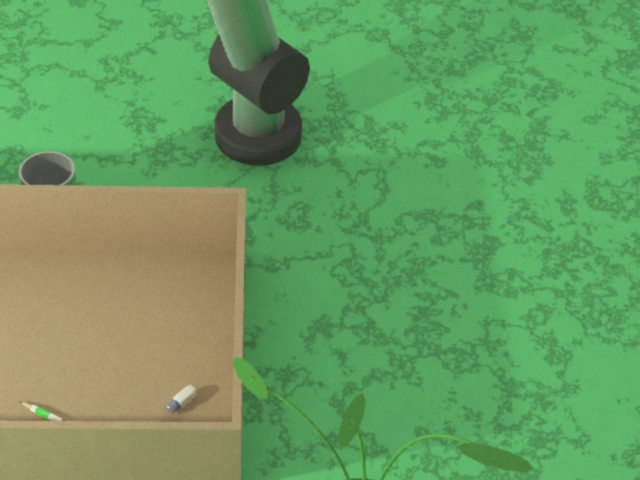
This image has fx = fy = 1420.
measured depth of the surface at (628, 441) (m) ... 1.81
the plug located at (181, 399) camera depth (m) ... 1.80
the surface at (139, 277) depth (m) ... 1.96
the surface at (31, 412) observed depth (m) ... 1.80
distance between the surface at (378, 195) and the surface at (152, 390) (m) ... 0.48
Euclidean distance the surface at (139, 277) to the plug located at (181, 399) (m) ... 0.23
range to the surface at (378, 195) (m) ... 2.09
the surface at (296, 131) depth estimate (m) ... 2.13
